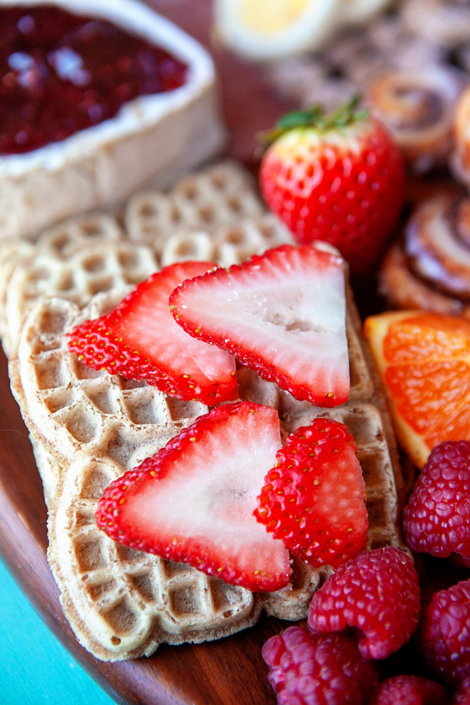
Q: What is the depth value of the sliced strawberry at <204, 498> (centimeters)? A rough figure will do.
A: 19 centimeters.
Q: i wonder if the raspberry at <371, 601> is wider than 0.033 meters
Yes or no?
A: No.
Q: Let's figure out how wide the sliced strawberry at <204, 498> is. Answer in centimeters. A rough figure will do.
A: 4 centimeters.
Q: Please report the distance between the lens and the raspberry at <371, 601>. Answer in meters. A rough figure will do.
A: 0.18 meters.
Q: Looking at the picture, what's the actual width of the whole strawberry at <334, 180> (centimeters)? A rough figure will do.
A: 4 centimeters.
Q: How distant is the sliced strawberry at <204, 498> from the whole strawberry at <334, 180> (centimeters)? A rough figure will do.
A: 10 centimeters.
